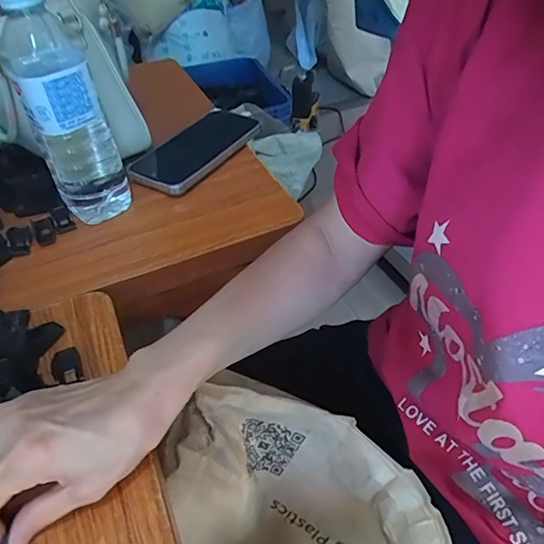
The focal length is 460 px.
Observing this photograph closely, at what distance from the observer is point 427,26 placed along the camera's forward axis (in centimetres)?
22.9

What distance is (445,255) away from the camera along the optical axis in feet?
0.815

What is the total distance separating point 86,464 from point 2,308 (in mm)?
219

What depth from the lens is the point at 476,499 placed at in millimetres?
322

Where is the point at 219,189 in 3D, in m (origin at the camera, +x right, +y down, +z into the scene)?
(-0.057, -0.090, 0.504)

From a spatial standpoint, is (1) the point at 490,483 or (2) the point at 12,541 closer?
(2) the point at 12,541

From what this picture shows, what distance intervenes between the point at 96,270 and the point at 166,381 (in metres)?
0.189

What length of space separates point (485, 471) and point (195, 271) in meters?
0.290

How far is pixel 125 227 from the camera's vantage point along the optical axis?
46.4cm

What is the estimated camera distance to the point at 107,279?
41.4cm

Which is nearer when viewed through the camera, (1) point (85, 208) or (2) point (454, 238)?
(2) point (454, 238)

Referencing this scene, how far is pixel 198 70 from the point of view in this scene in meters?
1.378

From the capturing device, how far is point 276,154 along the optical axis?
99.7cm

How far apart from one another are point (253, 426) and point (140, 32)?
1284mm

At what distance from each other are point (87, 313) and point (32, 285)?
0.228 ft

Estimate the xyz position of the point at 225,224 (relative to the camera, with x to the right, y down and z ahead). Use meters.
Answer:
(-0.047, -0.048, 0.464)

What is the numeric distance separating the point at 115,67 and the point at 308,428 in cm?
43.4

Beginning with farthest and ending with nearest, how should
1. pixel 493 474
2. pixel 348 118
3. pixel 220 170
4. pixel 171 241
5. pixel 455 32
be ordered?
pixel 348 118 → pixel 220 170 → pixel 171 241 → pixel 493 474 → pixel 455 32

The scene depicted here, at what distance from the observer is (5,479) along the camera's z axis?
22.6cm

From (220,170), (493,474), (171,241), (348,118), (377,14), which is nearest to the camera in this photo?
(493,474)

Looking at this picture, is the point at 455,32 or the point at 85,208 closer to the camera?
the point at 455,32

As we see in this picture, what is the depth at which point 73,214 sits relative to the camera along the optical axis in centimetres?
47.4

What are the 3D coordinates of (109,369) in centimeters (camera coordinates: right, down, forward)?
(-12.3, 7.3, 34.7)
